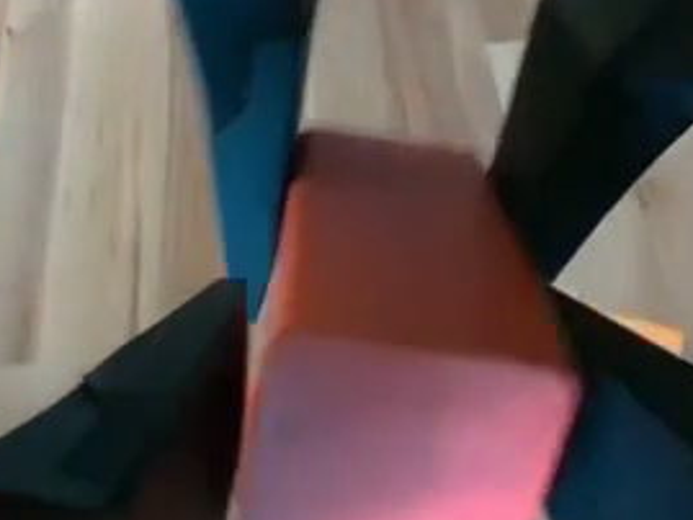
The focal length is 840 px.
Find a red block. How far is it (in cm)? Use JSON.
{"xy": [416, 400], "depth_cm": 8.2}
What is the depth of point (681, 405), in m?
0.072
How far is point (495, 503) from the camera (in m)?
0.086
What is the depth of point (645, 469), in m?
0.072
